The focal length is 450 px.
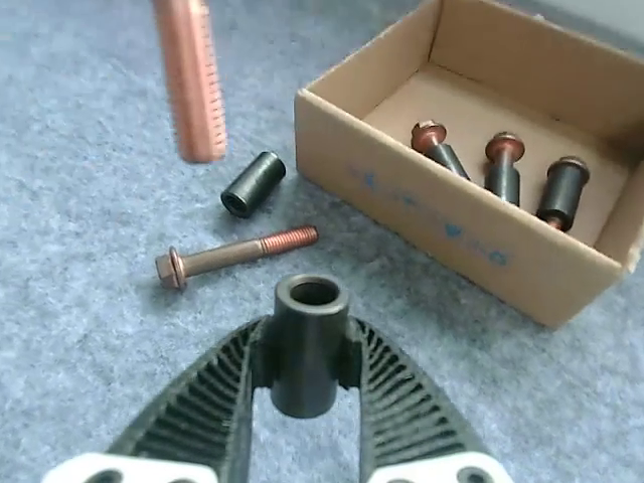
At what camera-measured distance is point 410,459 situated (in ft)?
0.255

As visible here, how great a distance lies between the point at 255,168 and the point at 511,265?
13.0cm

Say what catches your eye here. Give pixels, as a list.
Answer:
- sleeve (311,302)

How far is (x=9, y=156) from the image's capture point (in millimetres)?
247

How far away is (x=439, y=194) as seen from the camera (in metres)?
0.191

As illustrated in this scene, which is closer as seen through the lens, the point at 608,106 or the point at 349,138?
the point at 349,138

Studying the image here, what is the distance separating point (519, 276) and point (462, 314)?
3.1 centimetres

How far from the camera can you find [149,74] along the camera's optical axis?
0.297 m

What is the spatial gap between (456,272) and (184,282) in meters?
0.126

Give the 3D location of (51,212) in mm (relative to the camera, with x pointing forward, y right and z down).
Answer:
(226, -140, -15)

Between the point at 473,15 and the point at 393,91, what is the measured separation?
0.065 m

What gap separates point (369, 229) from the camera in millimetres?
232

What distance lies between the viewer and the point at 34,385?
0.176 m

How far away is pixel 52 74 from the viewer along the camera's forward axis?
29.1 cm

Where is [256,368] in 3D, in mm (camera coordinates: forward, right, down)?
(105, -18, 29)

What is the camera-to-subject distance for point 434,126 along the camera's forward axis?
0.251 m

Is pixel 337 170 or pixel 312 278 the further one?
pixel 337 170

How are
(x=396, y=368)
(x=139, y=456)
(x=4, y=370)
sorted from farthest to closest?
(x=4, y=370)
(x=396, y=368)
(x=139, y=456)
